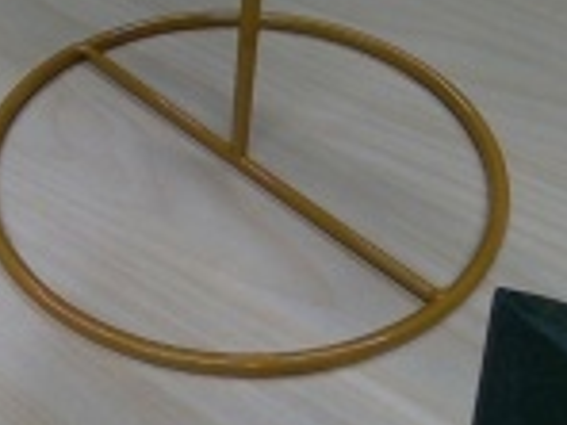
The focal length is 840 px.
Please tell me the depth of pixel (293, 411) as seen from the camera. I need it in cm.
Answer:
Maybe 20.3 centimeters.
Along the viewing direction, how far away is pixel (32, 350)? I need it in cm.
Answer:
20.6 centimeters.
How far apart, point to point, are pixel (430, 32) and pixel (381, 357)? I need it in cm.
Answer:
15.4 centimeters or so.
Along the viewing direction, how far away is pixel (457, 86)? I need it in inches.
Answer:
About 12.0 inches.
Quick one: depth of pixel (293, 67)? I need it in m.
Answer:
Estimated at 0.304 meters.
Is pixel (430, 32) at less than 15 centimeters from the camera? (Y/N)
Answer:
N
